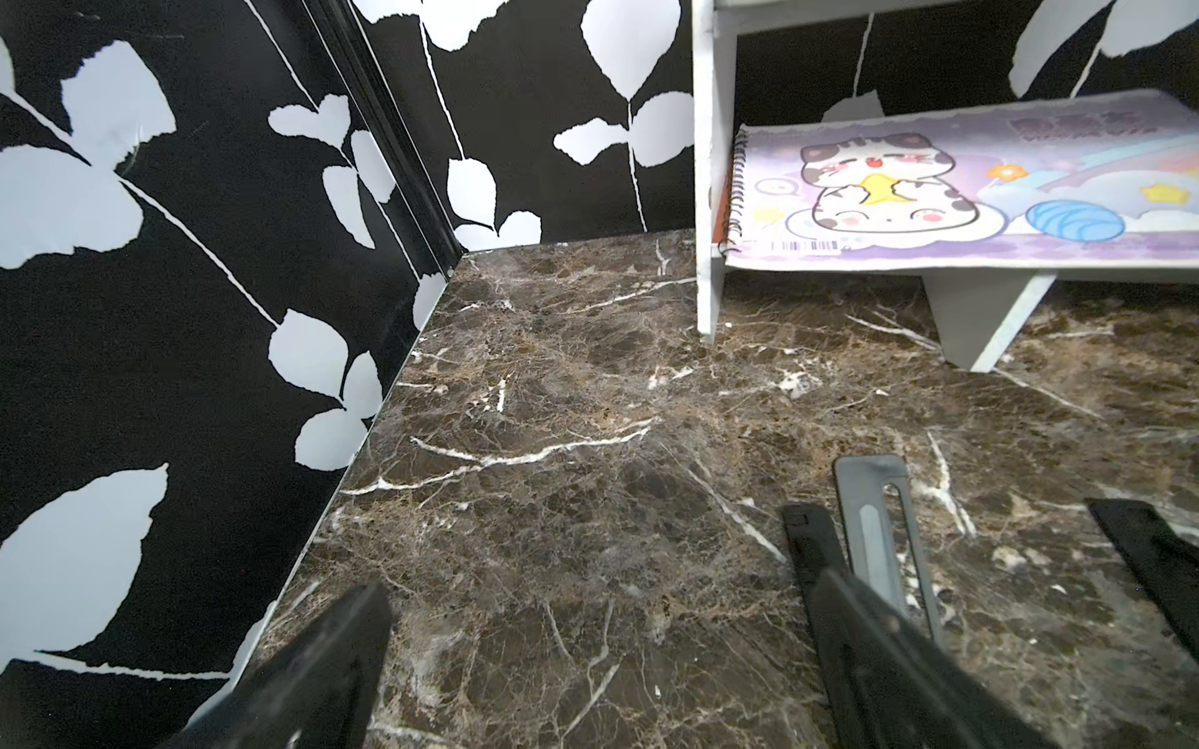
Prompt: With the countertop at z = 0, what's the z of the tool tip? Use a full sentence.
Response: The tool tip's height over the countertop is 19.5 cm.

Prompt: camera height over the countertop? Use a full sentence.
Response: The camera is 29.7 cm above the countertop.

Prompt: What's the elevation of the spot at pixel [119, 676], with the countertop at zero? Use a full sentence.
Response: Relative to the countertop, the height of the spot at pixel [119, 676] is 3.1 cm.

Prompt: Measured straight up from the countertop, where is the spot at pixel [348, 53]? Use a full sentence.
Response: Relative to the countertop, the height of the spot at pixel [348, 53] is 23.7 cm.

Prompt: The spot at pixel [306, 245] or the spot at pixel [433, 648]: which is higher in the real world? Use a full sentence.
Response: The one that's higher is the spot at pixel [306, 245].

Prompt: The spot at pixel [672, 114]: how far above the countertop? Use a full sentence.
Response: The spot at pixel [672, 114] is 11.7 cm above the countertop.

